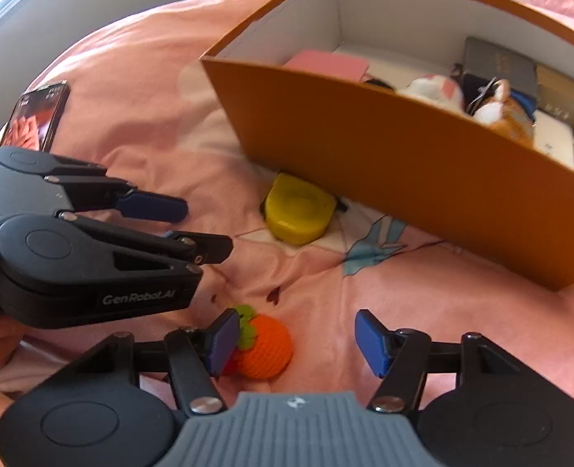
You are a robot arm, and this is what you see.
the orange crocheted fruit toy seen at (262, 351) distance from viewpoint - 17.6 cm
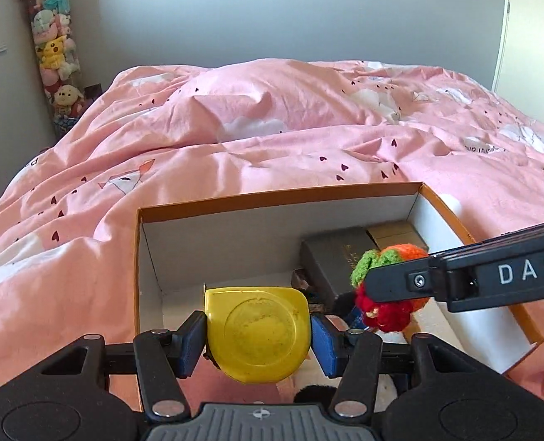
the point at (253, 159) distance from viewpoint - 51.6 cm
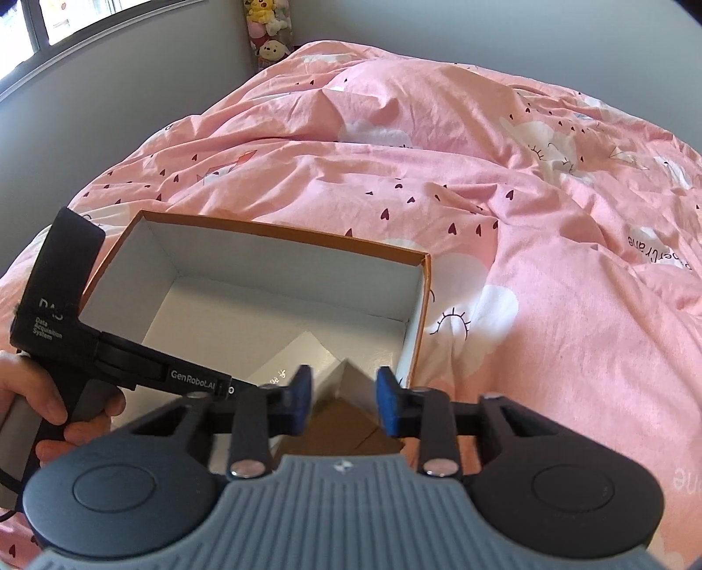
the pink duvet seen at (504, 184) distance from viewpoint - 38.5 cm
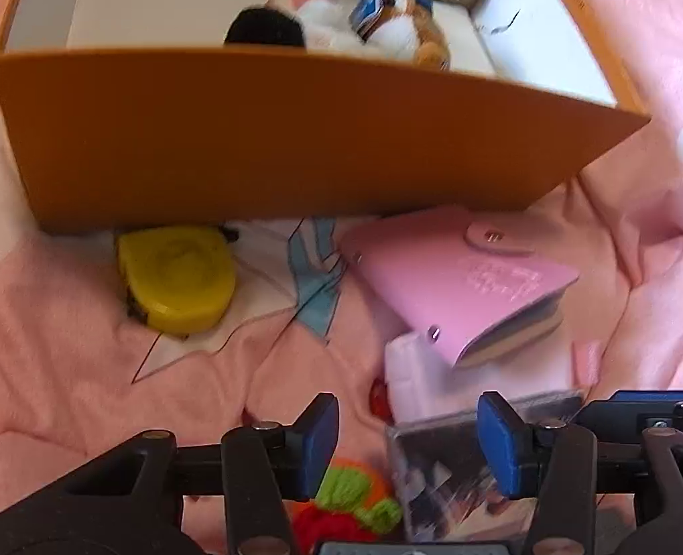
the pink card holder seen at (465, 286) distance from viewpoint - 21.8 cm
